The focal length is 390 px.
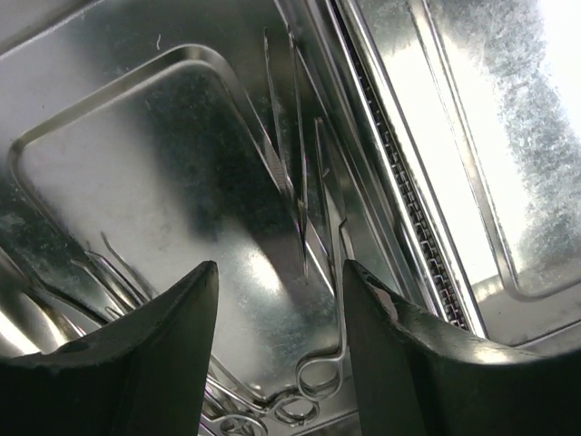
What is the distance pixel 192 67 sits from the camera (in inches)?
5.47

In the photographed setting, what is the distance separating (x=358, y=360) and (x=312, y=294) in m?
0.067

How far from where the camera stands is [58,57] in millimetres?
133

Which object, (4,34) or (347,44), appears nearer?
(347,44)

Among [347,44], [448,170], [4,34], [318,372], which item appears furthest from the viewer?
[318,372]

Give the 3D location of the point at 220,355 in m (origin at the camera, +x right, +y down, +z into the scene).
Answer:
(-0.035, 0.068, 0.194)

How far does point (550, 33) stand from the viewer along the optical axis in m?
0.141

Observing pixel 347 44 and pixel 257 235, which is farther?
pixel 257 235

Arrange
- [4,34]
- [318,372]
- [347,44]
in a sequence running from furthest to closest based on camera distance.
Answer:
[318,372], [4,34], [347,44]

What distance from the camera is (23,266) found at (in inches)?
6.50

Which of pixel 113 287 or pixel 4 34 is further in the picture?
pixel 113 287

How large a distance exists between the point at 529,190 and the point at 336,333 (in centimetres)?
10.7

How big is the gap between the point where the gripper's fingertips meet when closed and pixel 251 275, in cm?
3.1

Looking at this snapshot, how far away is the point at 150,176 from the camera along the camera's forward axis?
15.4 cm

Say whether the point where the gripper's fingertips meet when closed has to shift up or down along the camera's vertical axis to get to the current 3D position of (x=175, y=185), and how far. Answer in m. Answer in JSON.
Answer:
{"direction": "up", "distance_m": 0.032}

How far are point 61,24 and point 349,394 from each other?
20.8 cm

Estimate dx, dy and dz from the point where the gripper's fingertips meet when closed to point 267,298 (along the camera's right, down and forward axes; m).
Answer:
(-0.006, 0.018, 0.032)

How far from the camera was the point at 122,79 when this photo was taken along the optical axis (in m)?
0.138

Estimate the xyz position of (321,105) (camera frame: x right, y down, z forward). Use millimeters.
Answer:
(12, -42, 147)

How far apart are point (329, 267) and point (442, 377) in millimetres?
122

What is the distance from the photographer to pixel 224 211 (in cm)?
16.2

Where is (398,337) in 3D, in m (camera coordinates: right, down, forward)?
(0.021, 0.024, 0.078)

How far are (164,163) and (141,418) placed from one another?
105 mm

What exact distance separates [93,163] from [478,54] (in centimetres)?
15.0

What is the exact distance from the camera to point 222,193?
0.159m

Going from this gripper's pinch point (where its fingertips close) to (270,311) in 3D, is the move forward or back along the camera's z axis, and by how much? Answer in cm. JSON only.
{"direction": "forward", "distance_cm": 3.5}

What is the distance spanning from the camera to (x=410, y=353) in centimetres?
6.8
